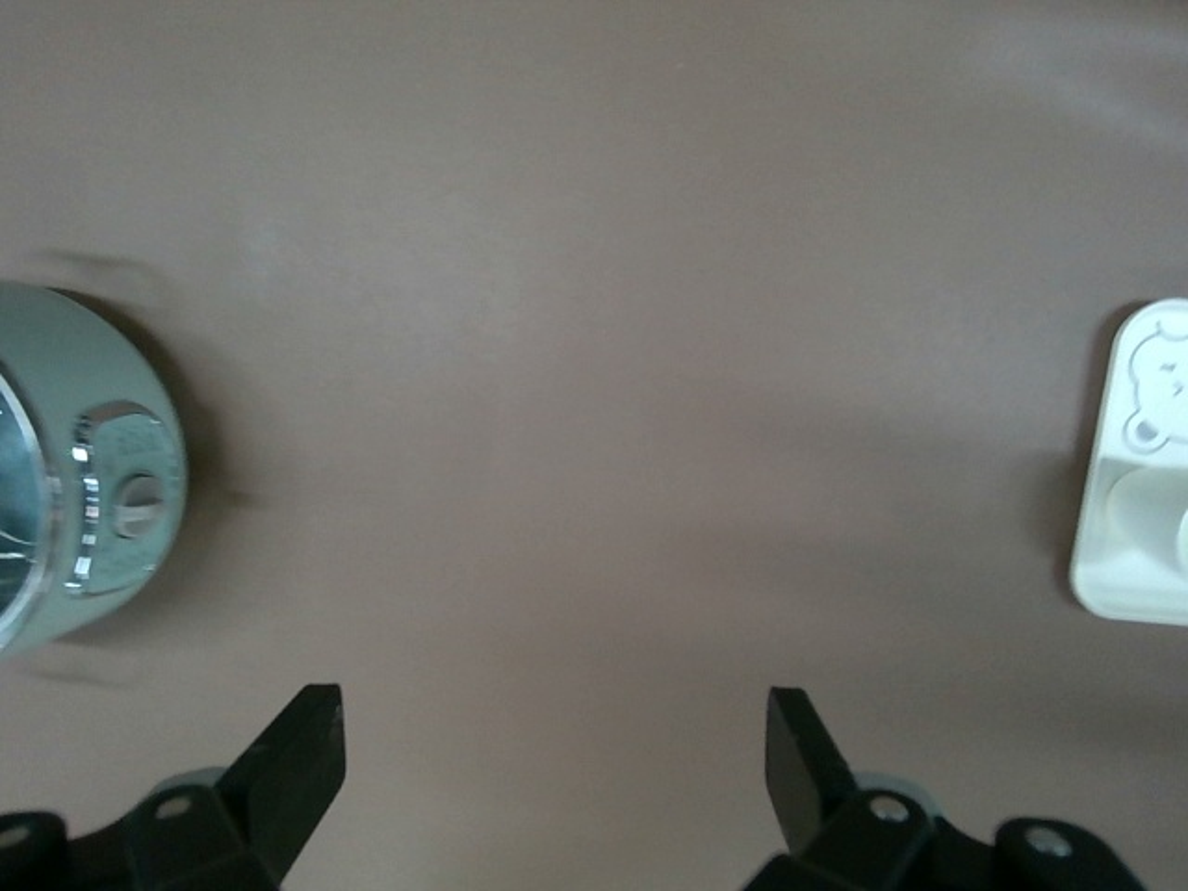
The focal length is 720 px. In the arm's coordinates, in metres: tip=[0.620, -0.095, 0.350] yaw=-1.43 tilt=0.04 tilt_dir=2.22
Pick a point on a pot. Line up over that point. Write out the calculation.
Pot: at (75, 409)
Where the gripper would land: (603, 487)
Error right in the picture ≈ -0.301 m
Error up in the picture ≈ 0.066 m
Picture right, in the arm's axes = (cos(yaw), sin(yaw)) = (cos(-1.43), sin(-1.43)) = (0.140, -0.990)
Picture up, in the arm's axes = (-sin(yaw), cos(yaw)) = (0.990, 0.140)
Move = error right · picture right + error up · picture up = -0.301 · (0.140, -0.990) + 0.066 · (0.990, 0.140) = (0.023, 0.307) m
New position = tip + move = (0.620, -0.095) + (0.023, 0.307) = (0.643, 0.212) m
Distance to move = √(0.023² + 0.307²) = 0.308 m
Already lined up (within 0.02 m)? 0.308 ≥ 0.02, so no
